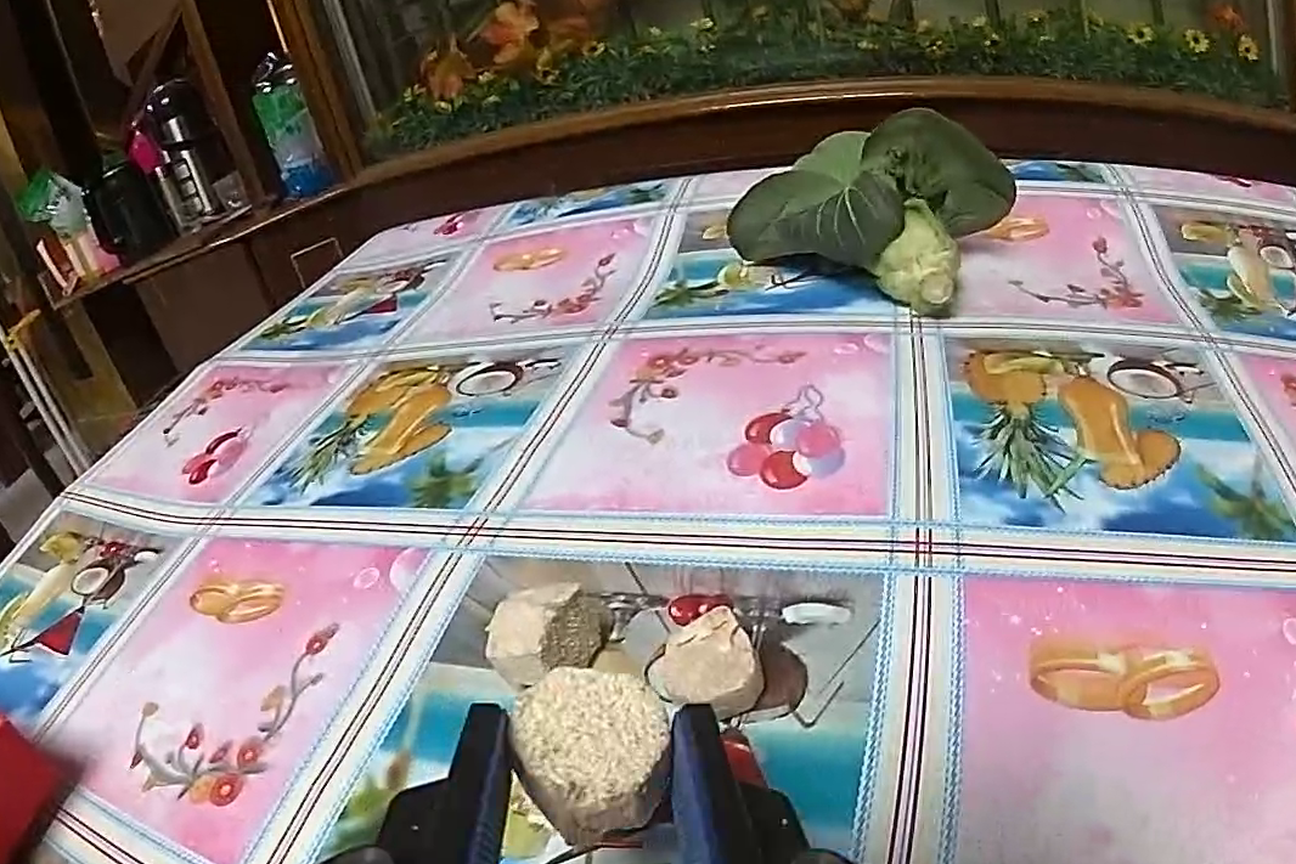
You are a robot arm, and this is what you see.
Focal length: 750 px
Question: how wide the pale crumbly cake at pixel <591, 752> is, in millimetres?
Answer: 26 millimetres

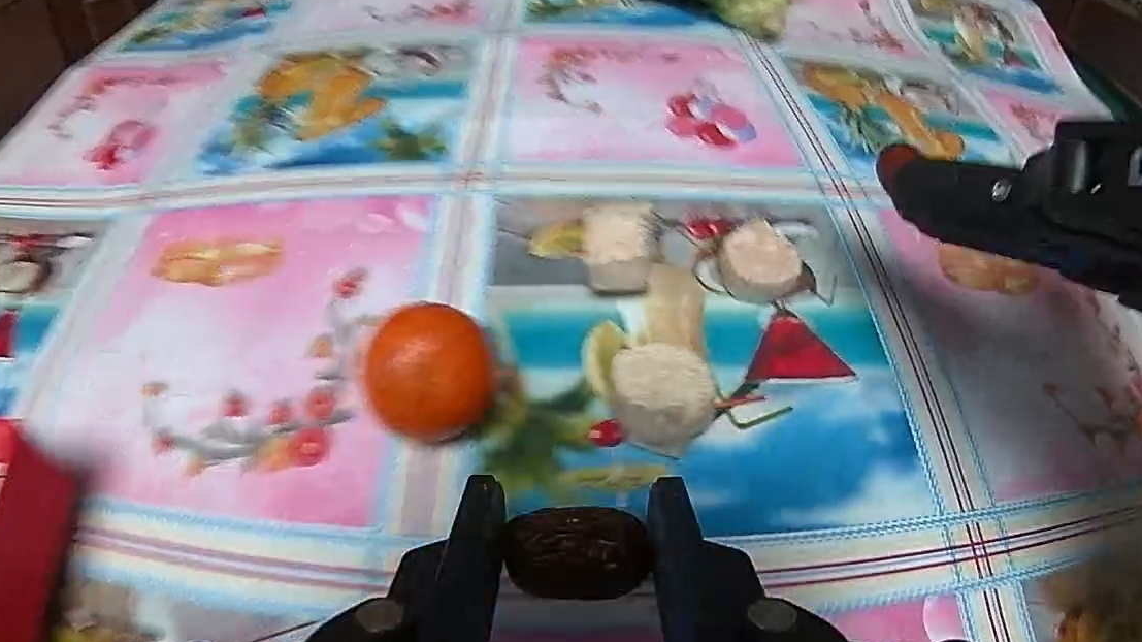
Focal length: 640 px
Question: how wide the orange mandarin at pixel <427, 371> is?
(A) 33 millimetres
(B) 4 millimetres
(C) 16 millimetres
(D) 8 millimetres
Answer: (A) 33 millimetres

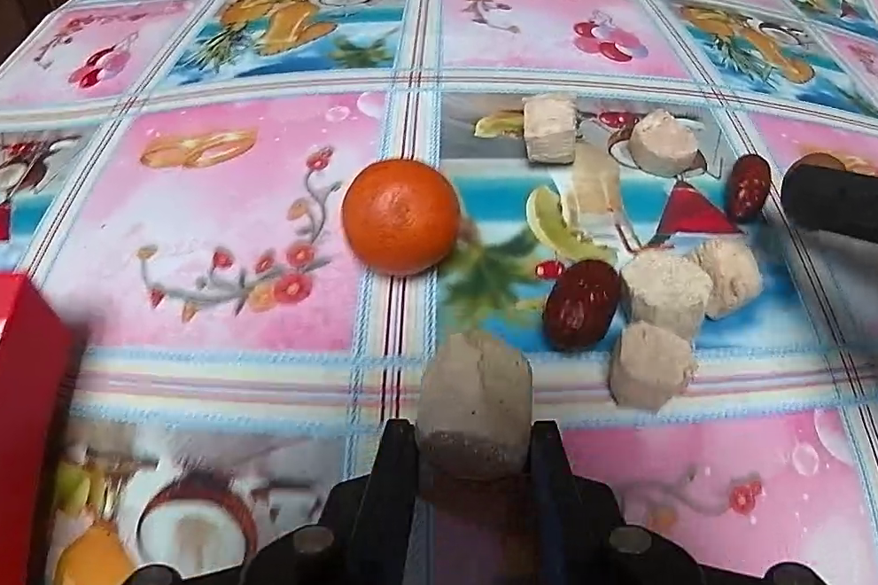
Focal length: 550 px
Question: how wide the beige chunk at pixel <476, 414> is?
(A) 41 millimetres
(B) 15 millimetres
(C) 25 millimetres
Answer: (C) 25 millimetres

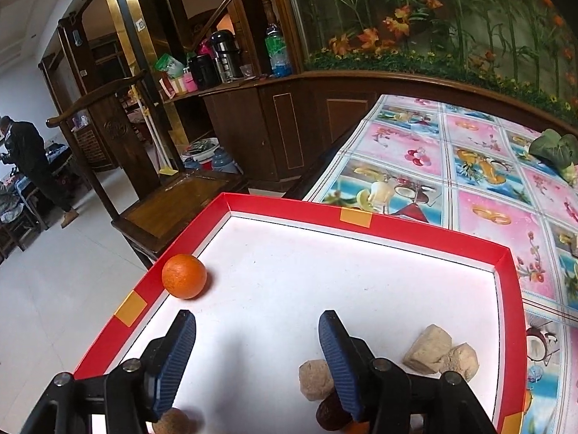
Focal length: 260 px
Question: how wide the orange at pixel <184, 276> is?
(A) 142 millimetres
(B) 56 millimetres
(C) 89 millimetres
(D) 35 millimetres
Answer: (D) 35 millimetres

